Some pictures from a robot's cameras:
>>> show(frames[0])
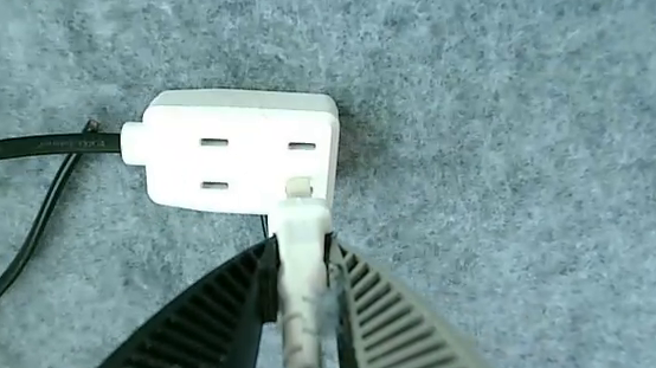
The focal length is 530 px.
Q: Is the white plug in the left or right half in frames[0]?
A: left
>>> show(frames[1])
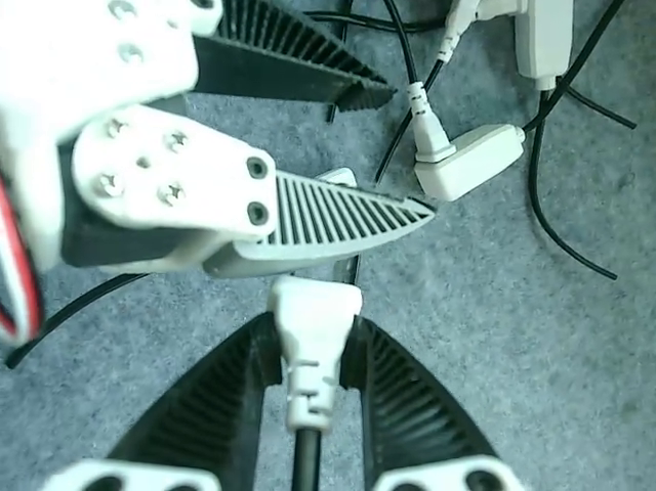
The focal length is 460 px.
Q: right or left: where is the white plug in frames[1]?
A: right
